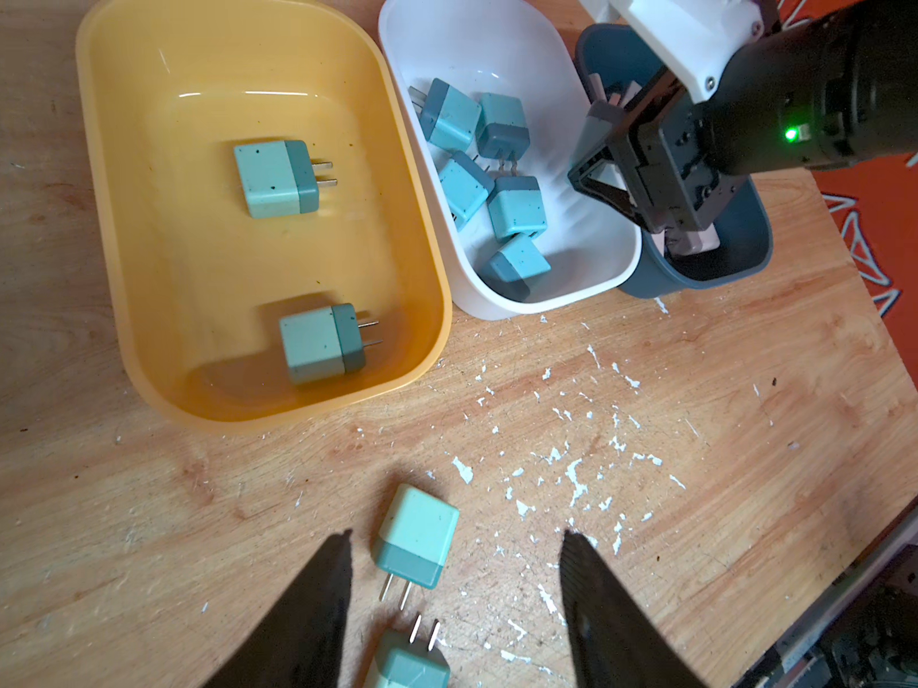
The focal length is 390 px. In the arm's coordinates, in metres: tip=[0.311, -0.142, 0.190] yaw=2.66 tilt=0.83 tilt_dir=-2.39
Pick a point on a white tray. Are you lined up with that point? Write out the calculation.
White tray: at (481, 44)
Going straight down, the gripper lands at: (361, 495)
Offset right in the picture: about 0.072 m
Offset up in the picture: about 0.340 m
Picture right, in the arm's axes = (cos(yaw), sin(yaw)) = (cos(2.66), sin(2.66)) = (-0.886, 0.463)
Picture up, in the arm's axes = (-sin(yaw), cos(yaw)) = (-0.463, -0.886)
Move = offset right * picture right + offset up * picture up = 0.072 * (-0.886, 0.463) + 0.340 * (-0.463, -0.886) = (-0.221, -0.268) m
Goal = tip + move = (0.311, -0.142) + (-0.221, -0.268) = (0.090, -0.410) m
Length of the move = sqrt((-0.221)^2 + (-0.268)^2) = 0.347 m
Lined up (within 0.02 m)? 0.347 >= 0.02, so no
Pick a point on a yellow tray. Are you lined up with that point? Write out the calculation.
Yellow tray: at (202, 77)
Going straight down, the gripper lands at: (361, 495)
Offset right in the picture: about -0.130 m
Offset up in the picture: about 0.257 m
Picture right, in the arm's axes = (cos(yaw), sin(yaw)) = (cos(2.66), sin(2.66)) = (-0.886, 0.463)
Picture up, in the arm's axes = (-sin(yaw), cos(yaw)) = (-0.463, -0.886)
Move = offset right * picture right + offset up * picture up = -0.130 * (-0.886, 0.463) + 0.257 * (-0.463, -0.886) = (-0.004, -0.288) m
Goal = tip + move = (0.311, -0.142) + (-0.004, -0.288) = (0.307, -0.430) m
Length of the move = sqrt((-0.004)^2 + (-0.288)^2) = 0.288 m
Lined up (within 0.02 m)? 0.288 >= 0.02, so no
